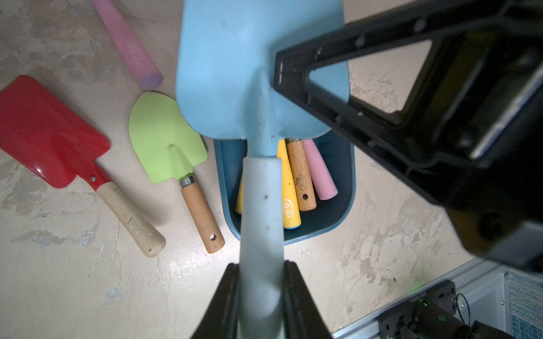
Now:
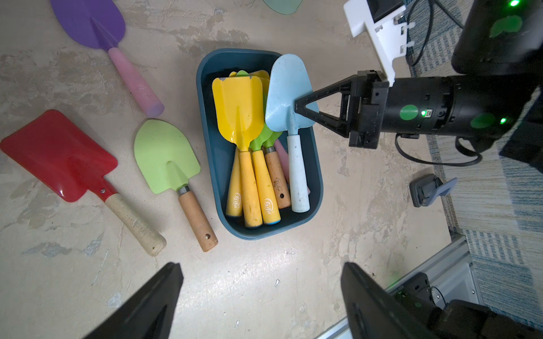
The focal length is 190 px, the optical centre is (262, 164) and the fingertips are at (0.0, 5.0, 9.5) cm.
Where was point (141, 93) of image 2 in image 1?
[133, 56]
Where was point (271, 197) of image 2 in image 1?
[291, 197]
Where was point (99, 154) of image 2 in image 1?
[87, 133]
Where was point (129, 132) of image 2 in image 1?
[123, 106]
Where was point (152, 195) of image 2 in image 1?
[152, 184]
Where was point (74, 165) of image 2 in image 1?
[58, 145]
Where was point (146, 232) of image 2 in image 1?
[142, 230]
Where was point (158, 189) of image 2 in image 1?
[157, 178]
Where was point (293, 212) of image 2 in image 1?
[316, 216]
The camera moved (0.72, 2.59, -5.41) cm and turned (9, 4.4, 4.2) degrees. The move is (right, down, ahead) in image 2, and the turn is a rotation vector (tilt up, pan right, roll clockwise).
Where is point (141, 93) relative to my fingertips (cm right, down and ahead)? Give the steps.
Same point in image 1: (133, 56)
Lens distortion: small
Without the rotation = (133, 56) rotated by (-9, -4.4, -4.2) degrees = (114, 98)
Disparity in x = 114 - 141 = -27 px
Pixels from centre = 114 - 262 = -148 px
Depth = (focal length * move right - pixels from centre * move ahead) / disparity = (190 * 0.72 - (-148) * (-5.41)) / (-27) = (136.8 - 800.68) / (-27) = -663.88 / (-27) = 24.6 cm
Right of the camera: about -15.6 cm
Down from the camera: about -8.7 cm
Offset = (right, down, depth) - fingertips = (-15.6, -8.7, 24.6) - (0.0, 5.0, 9.5) = (-15.6, -13.7, 15.1) cm
If I closed now, would that point be between the fingertips? no
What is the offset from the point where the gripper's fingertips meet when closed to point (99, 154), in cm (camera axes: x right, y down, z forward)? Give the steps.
Same point in image 1: (87, 133)
Lens distortion: small
Without the rotation = (87, 133) rotated by (-9, -4.4, -4.2) degrees = (59, 176)
Disparity in x = 59 - 99 = -40 px
Pixels from centre = 59 - 262 = -203 px
Depth = (focal length * move right - pixels from centre * move ahead) / disparity = (190 * 0.72 - (-203) * (-5.41)) / (-40) = (136.8 - 1098.23) / (-40) = -961.43 / (-40) = 24.0 cm
Right of the camera = (x - centre x) * depth / focal length = (99 - 262) * 24.0 / 190 = -20.6 cm
Down from the camera = (y - centre y) * depth / focal length = (154 - 164) * 24.0 / 190 = -1.3 cm
Offset = (right, down, depth) - fingertips = (-20.6, -1.3, 24.0) - (0.0, 5.0, 9.5) = (-20.6, -6.3, 14.5) cm
If I closed now, would that point be between the fingertips? no
